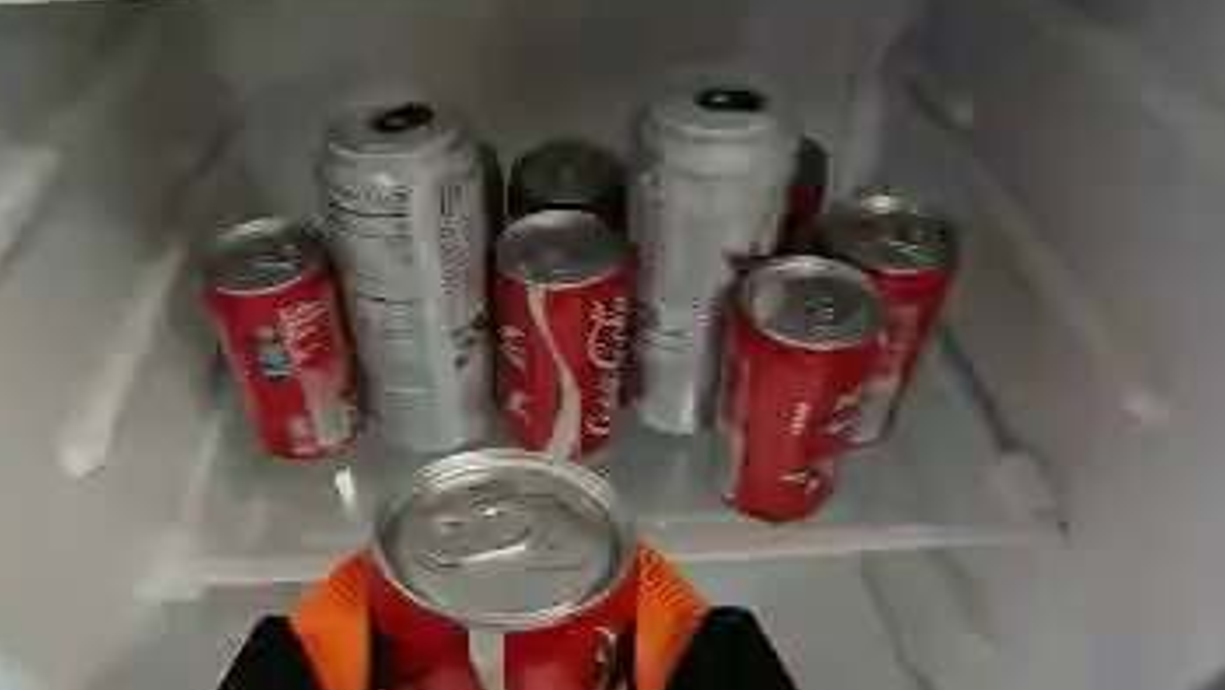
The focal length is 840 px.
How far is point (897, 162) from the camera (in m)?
0.454
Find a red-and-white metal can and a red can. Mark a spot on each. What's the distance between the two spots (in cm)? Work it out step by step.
Red-and-white metal can: at (876, 232), depth ~ 33.3 cm
Red can: at (558, 260), depth ~ 32.6 cm
Difference across the image ~ 12.8 cm
Depth difference = 33.3 - 32.6 = 0.7 cm
Total distance = sqrt(difference across the image**2 + depth difference**2) = sqrt(12.8**2 + 0.7**2) = 12.8 cm
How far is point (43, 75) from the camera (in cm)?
28.8
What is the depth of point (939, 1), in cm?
40.7
